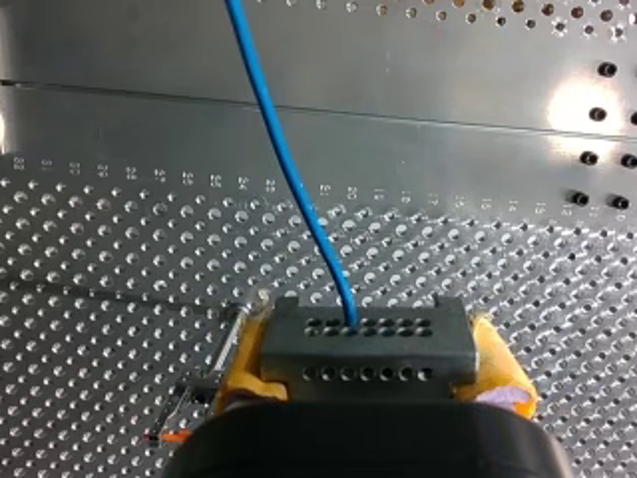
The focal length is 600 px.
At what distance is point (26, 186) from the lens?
45.2 centimetres

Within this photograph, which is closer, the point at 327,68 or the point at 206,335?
the point at 327,68

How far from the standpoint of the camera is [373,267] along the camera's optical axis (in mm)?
455

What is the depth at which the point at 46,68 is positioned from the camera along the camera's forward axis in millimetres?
428

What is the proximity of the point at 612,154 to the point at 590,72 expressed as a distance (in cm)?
6.0

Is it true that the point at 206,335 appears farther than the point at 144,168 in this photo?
Yes

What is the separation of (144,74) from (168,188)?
3.12 inches

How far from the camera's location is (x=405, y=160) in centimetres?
43.1

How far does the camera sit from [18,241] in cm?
46.5

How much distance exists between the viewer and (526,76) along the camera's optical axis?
0.409 meters

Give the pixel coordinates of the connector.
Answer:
[367, 333]

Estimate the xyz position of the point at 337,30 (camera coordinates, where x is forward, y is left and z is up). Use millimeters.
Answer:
(409, -13, 140)

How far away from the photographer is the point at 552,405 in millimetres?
482

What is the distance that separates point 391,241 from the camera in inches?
17.74

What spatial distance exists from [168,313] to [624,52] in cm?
38.1

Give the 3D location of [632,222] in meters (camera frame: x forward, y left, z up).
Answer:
(0.434, -0.233, 0.013)

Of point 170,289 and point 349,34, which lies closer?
point 349,34

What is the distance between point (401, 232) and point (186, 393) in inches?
7.65
